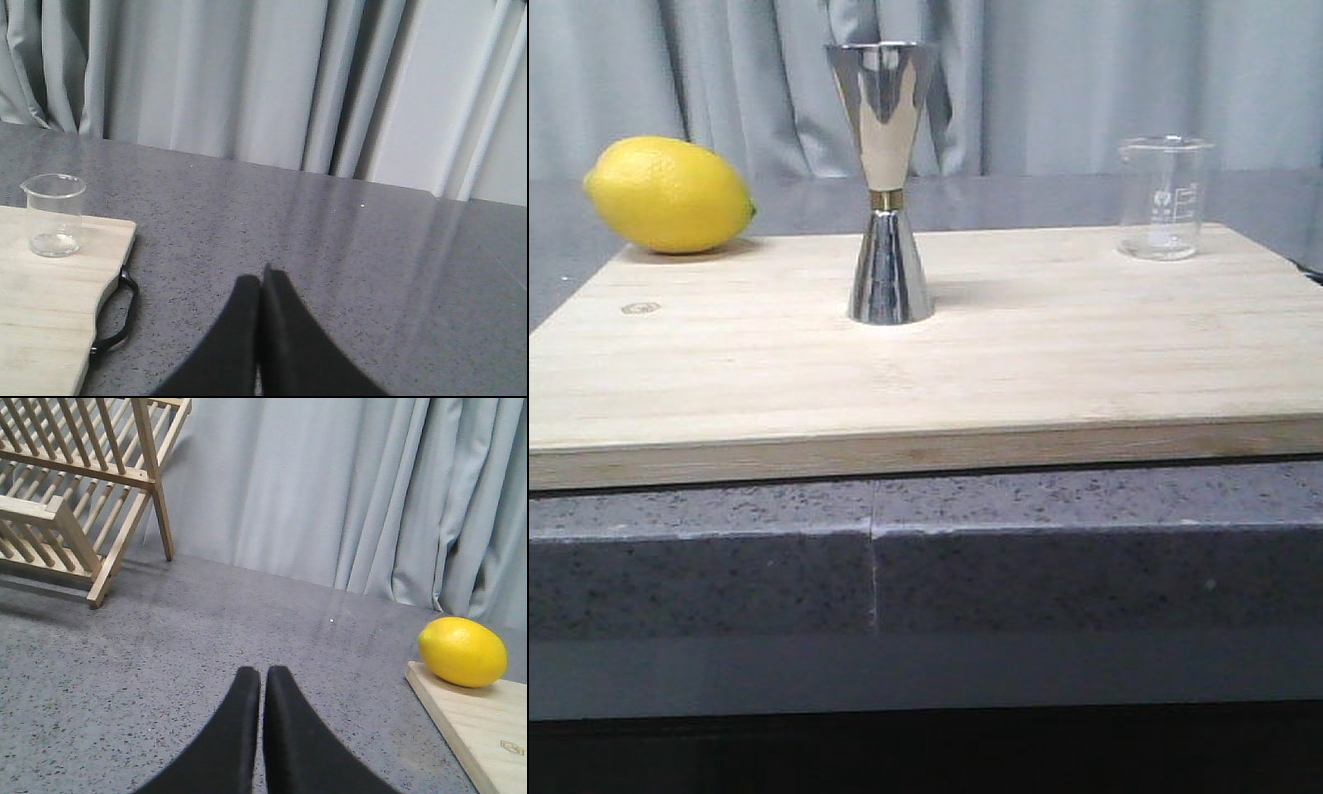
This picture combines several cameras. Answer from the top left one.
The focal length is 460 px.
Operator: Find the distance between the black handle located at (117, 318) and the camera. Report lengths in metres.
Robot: 0.376 metres.
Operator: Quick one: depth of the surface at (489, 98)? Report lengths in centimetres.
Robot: 74.3 centimetres.
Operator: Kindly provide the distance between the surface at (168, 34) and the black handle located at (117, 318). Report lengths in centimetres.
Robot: 50.4 centimetres.
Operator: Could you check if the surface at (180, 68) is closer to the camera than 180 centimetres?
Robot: Yes.
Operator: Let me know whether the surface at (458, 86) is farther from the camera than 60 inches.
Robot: No.
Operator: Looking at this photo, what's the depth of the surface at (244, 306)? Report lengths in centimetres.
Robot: 9.5 centimetres.
